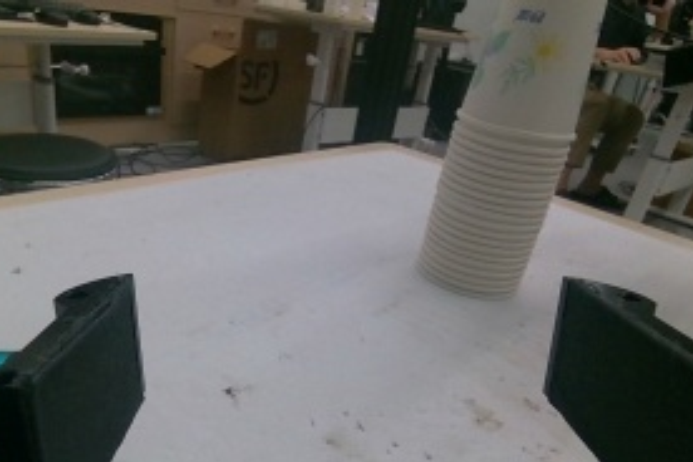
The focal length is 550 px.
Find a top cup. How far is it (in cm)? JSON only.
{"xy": [531, 76], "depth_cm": 30.2}
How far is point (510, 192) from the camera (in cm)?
32.8
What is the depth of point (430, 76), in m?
2.767
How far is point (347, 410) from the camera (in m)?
0.241
